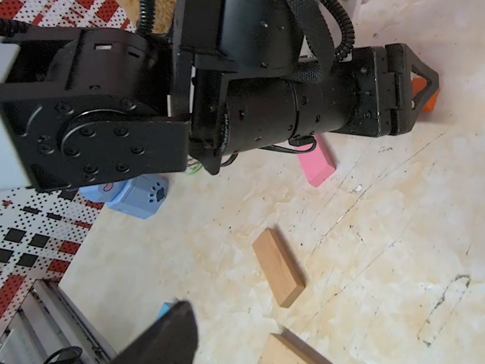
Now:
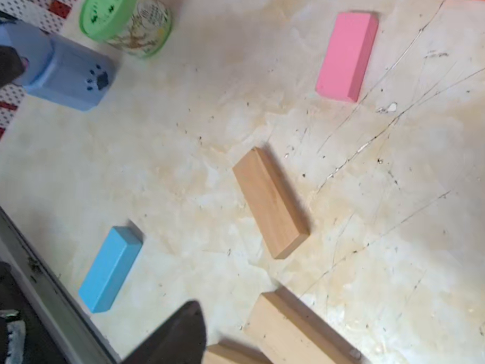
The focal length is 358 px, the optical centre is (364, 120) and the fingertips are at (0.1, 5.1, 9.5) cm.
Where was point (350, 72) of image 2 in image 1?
[331, 167]
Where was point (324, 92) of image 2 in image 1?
[314, 183]
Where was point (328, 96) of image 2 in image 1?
[317, 186]
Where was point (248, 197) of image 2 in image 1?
[263, 265]
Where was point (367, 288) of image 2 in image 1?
[344, 319]
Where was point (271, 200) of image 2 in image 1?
[278, 264]
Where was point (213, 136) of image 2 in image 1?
[239, 225]
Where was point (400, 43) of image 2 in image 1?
[363, 144]
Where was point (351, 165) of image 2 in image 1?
[333, 232]
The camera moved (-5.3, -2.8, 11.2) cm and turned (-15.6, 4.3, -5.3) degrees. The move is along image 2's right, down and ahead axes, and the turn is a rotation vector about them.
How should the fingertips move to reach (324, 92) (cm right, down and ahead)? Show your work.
Match in image 1: (314, 183)
Lens distortion: small
With the camera's turn undone = (314, 183) rotated by (15.6, -4.3, 5.3) degrees = (286, 79)
Shift in x = 286 − 324 = -38 px
Pixels from centre = 286 − 364 = -78 px
Depth = (focal length × move right − pixels from centre × move ahead) ÷ shift = (358 × (-5.3) − (-78) × 11.2) ÷ (-38) = (-1897.4 − (-873.6)) ÷ (-38) = -1023.8 ÷ (-38) = 26.9 cm
Right of the camera = (x − centre x) × depth ÷ focal length = (324 − 364) × 26.9 ÷ 358 = -3.0 cm
Down from the camera = (y − centre y) × depth ÷ focal length = (92 − 120) × 26.9 ÷ 358 = -2.1 cm
Offset = (right, down, depth) − fingertips = (-3.0, -2.1, 26.9) − (0.1, 5.1, 9.5) = (-3.1, -7.2, 17.4) cm
Would closing now pinch that exact spot? no
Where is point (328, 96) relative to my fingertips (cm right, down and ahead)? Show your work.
Match in image 1: (317, 186)
Lens distortion: small
With the camera's turn undone = (317, 186) rotated by (15.6, -4.3, 5.3) degrees = (288, 82)
Shift in x = 288 − 328 = -40 px
Pixels from centre = 288 − 364 = -76 px
Depth = (focal length × move right − pixels from centre × move ahead) ÷ shift = (358 × (-5.3) − (-76) × 11.2) ÷ (-40) = (-1897.4 − (-851.2)) ÷ (-40) = -1046.2 ÷ (-40) = 26.2 cm
Right of the camera ≈ -2.7 cm
Down from the camera ≈ -1.6 cm
Offset = (right, down, depth) − fingertips = (-2.7, -1.6, 26.2) − (0.1, 5.1, 9.5) = (-2.8, -6.7, 16.7) cm
Would closing now pinch that exact spot? no
